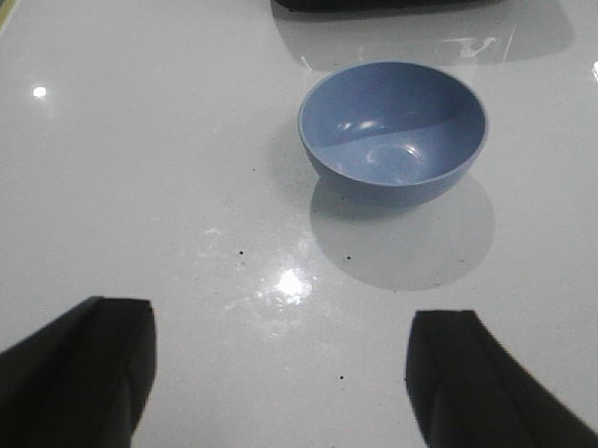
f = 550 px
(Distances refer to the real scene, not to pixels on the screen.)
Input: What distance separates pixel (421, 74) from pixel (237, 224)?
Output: ~7.4 in
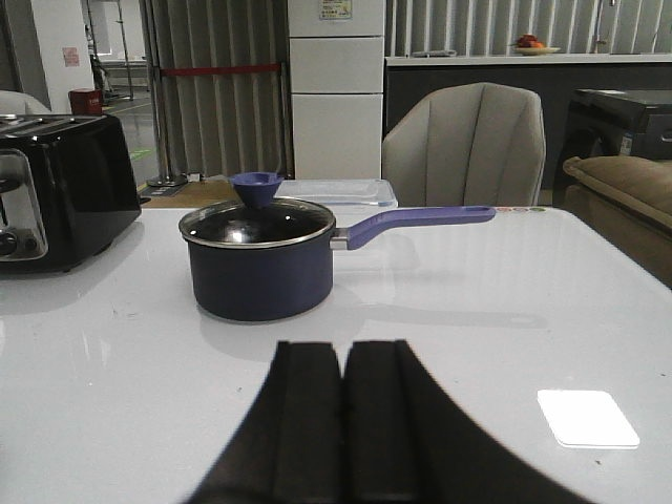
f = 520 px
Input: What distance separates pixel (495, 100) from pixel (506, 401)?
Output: ~50.2 in
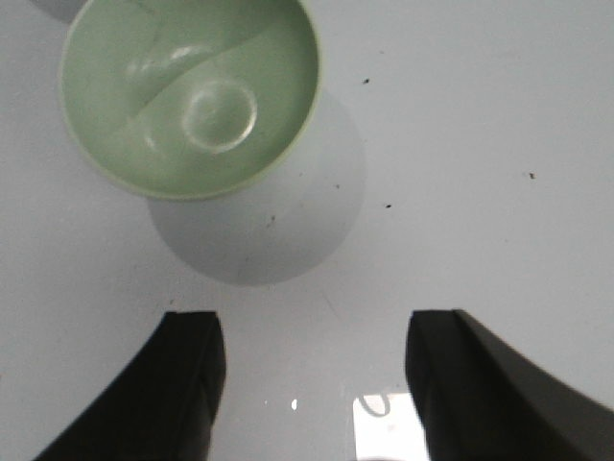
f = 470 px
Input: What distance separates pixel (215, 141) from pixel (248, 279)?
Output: ~3.5 in
